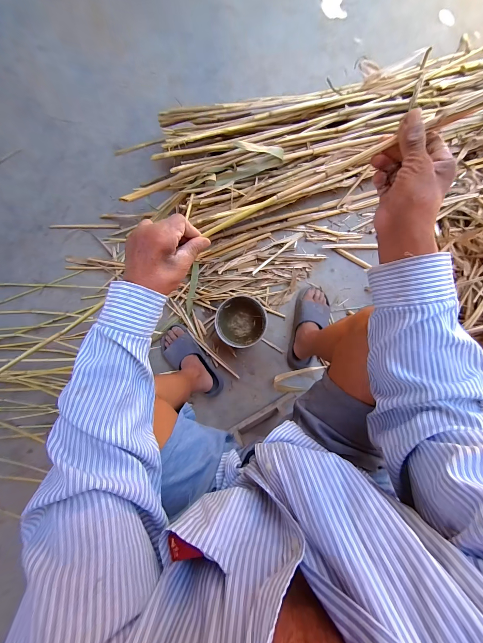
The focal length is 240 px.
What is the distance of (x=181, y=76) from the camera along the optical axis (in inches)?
33.24

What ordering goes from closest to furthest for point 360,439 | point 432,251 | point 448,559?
1. point 448,559
2. point 432,251
3. point 360,439

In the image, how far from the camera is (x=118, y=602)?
223 mm

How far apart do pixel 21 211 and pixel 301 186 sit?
943 mm

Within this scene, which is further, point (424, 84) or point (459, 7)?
point (459, 7)

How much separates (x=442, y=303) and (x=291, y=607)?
329 millimetres

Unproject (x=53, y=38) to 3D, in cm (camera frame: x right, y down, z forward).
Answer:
(-65.1, -98.4, 84.6)

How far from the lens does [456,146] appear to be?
0.796 m

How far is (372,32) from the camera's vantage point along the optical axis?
88.0 cm

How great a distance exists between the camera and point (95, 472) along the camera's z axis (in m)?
0.257

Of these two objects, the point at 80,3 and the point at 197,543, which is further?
the point at 80,3

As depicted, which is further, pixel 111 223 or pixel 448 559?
pixel 111 223

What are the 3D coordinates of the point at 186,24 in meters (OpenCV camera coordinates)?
(-0.200, -1.082, 0.886)

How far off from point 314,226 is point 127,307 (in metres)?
0.731

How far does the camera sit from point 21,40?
82.4 cm

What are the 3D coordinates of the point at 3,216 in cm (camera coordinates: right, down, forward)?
(-82.1, -36.3, 83.9)

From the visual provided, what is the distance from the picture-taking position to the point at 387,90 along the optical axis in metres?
0.740

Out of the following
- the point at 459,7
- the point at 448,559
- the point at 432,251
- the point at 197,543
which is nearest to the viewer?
the point at 448,559

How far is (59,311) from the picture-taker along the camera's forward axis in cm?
82.6

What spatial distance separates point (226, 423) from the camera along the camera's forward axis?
32.50 inches

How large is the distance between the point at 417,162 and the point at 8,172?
3.844 feet

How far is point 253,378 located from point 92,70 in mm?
1240

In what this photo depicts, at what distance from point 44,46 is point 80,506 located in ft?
4.545
